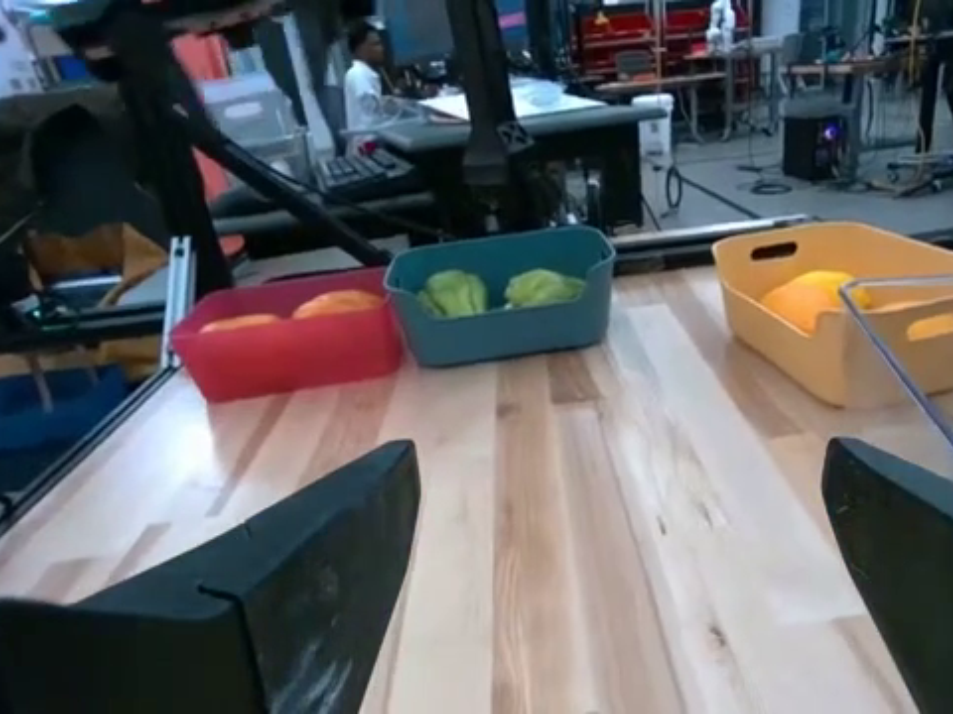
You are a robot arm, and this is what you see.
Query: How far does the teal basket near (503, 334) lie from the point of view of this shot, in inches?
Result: About 22.2 inches from the camera.
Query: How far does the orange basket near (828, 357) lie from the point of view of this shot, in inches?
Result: About 17.0 inches from the camera.
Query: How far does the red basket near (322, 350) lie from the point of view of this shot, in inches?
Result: About 21.8 inches from the camera.
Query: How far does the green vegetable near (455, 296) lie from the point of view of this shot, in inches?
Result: About 23.6 inches from the camera.
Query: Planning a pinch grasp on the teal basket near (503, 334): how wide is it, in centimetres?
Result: 18.2 centimetres wide.
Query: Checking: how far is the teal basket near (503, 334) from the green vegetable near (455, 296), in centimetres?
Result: Somewhere around 7.0 centimetres.
